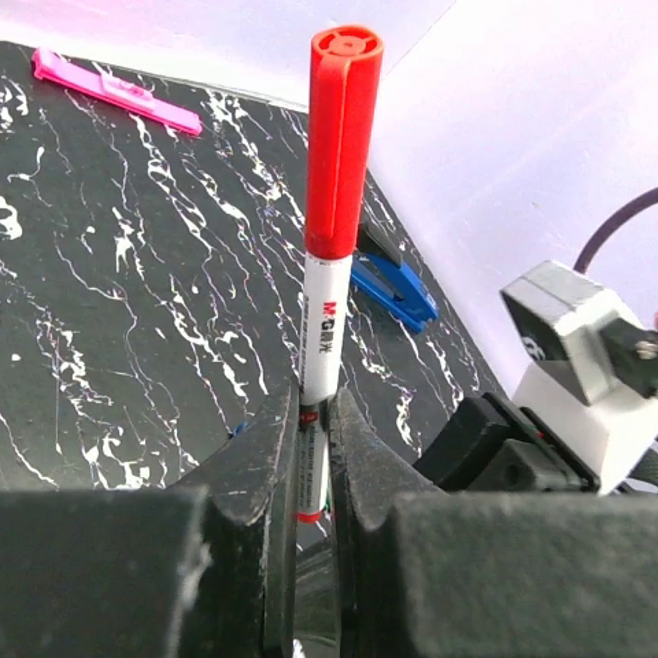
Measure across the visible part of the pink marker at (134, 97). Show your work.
True size ≈ 16.1 cm
Endpoints: (32, 60), (200, 122)
Size in the image = √((200 - 32)² + (122 - 60)²) = 179 px
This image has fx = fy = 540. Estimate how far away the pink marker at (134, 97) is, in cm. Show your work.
Distance from the camera = focal length · true size / size in the image = 540 · 16.1 / 179 = 48.6 cm
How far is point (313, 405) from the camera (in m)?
0.136
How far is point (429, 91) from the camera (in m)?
0.776
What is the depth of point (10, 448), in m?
0.291
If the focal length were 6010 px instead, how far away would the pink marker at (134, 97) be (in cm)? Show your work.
Distance from the camera = focal length · true size / size in the image = 6010 · 16.1 / 179 = 540.6 cm
